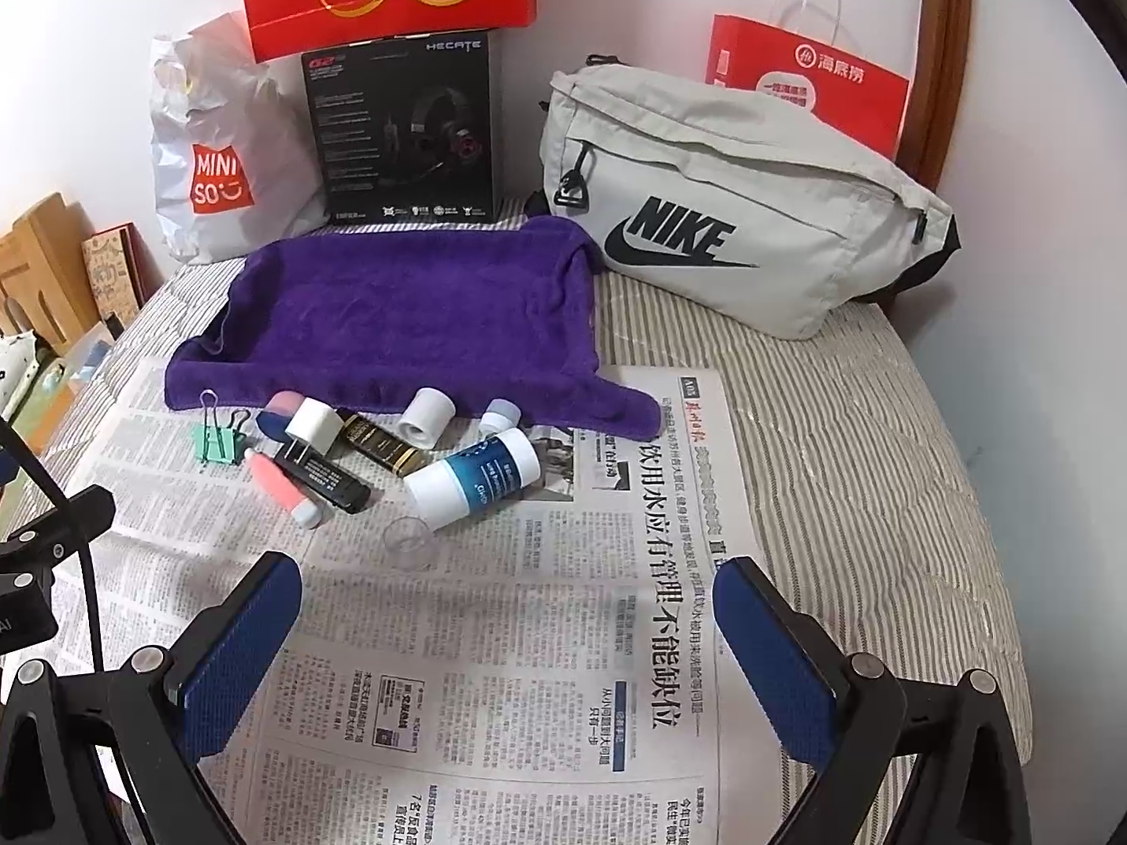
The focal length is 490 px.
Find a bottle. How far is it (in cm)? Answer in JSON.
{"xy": [461, 485], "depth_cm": 26.8}
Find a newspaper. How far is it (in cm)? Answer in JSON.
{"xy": [522, 720], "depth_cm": 20.8}
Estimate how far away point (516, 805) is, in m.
0.179
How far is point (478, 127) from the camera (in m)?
0.451
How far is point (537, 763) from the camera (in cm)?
19.3
